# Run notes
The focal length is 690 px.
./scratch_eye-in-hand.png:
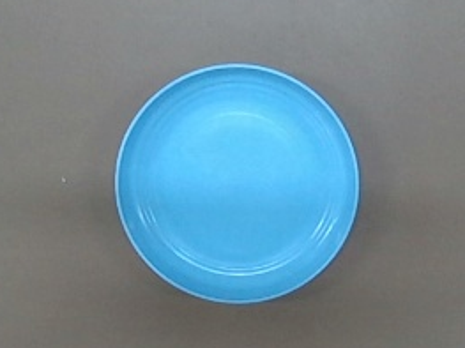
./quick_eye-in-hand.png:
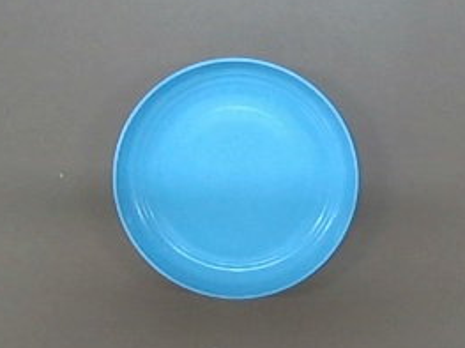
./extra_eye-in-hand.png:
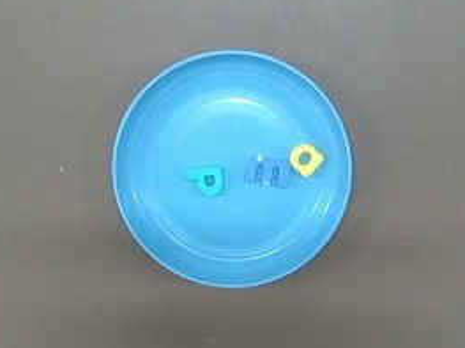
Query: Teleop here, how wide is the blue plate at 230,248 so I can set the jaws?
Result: about 198 mm
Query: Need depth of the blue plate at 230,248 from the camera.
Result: about 588 mm
